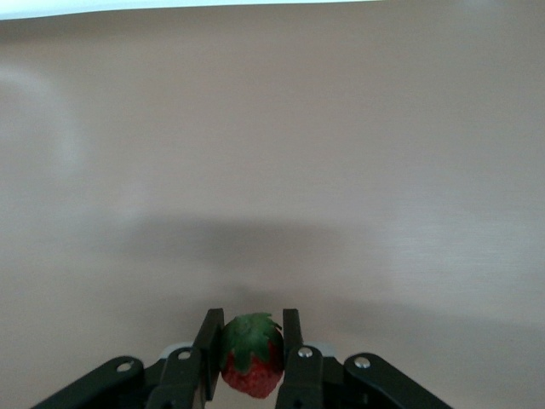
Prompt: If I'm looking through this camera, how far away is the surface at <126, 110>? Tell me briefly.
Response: The z-distance from the camera to the surface at <126, 110> is 11 in.

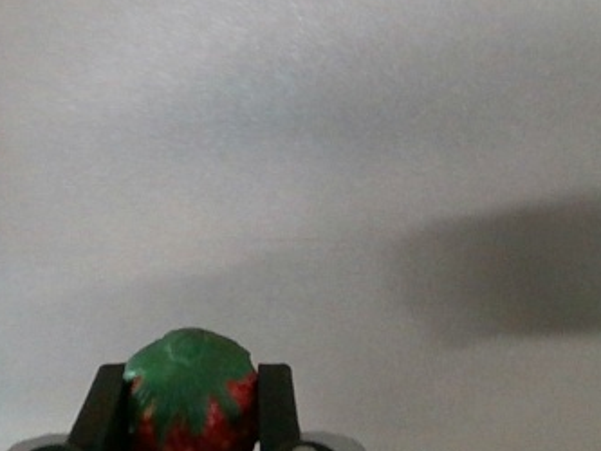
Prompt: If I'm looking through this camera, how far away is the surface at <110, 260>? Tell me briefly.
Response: The z-distance from the camera to the surface at <110, 260> is 10 in.

